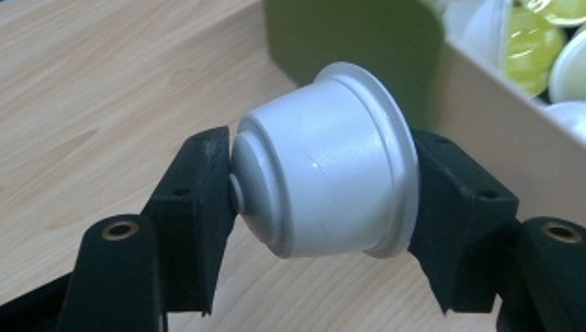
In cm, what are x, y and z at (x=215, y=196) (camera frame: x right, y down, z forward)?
(-1.7, 0.7, 8.6)

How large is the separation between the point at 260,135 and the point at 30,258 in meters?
0.224

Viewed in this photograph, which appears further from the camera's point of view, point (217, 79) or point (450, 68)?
point (217, 79)

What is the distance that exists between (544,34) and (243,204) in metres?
0.194

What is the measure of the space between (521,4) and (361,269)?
0.547 feet

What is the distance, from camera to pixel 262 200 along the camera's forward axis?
0.300 ft

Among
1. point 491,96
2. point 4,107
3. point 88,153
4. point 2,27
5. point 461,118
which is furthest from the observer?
point 2,27

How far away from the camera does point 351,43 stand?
0.211 metres

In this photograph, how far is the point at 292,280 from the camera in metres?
0.235

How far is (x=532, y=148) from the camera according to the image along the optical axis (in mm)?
162

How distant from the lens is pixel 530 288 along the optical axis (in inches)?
2.59

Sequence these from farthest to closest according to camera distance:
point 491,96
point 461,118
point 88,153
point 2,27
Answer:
point 2,27, point 88,153, point 461,118, point 491,96

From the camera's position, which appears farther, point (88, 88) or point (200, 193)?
point (88, 88)

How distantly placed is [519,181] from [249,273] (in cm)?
14.8

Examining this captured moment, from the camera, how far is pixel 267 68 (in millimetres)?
311

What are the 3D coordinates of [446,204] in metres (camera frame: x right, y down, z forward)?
(0.030, 0.008, 0.082)

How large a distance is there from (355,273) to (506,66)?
0.138 m

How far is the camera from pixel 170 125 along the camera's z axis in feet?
0.942

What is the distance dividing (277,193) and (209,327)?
0.163 meters

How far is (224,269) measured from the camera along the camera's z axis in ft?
0.782

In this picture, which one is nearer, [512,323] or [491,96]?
[512,323]

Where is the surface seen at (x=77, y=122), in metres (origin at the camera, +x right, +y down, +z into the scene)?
(-0.160, -0.033, 0.291)

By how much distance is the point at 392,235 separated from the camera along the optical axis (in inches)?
3.88
